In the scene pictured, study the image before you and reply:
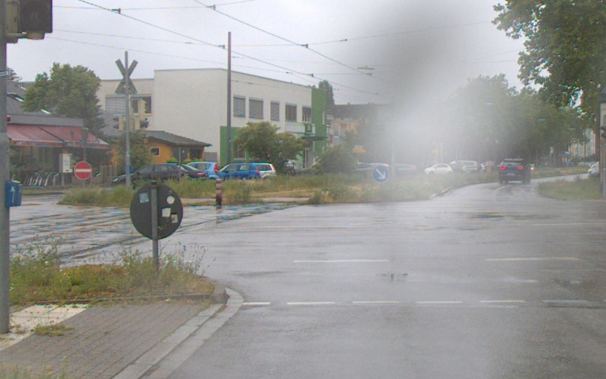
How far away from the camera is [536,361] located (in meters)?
7.69

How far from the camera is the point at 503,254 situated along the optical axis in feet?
53.4

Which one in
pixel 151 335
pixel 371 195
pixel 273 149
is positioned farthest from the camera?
pixel 273 149

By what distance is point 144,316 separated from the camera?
392 inches

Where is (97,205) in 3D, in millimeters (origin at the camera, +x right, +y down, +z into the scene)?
(-6596, 475, 34198)

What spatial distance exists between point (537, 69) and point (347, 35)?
2372 centimetres

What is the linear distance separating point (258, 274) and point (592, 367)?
6.42 m

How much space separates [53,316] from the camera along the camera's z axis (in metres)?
9.91

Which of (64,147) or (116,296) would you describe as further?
(64,147)

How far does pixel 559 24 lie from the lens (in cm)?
4973

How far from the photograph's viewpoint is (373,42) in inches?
1407

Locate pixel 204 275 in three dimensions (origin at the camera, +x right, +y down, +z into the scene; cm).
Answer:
(-115, 95, 1229)

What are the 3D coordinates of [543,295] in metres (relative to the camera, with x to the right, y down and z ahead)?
(2.70, 1.14, 11.61)

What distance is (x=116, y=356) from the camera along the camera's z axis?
7932 millimetres

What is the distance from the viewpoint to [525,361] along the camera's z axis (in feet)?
25.4

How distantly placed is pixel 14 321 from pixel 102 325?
30.1 inches

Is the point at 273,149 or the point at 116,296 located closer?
the point at 116,296

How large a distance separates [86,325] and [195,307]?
136 cm

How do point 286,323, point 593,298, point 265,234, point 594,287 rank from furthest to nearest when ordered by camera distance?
point 265,234, point 594,287, point 593,298, point 286,323

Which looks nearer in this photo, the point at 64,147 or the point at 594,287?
the point at 594,287

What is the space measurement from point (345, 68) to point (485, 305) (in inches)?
1008

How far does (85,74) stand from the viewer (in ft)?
227

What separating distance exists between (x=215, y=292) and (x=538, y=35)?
144ft
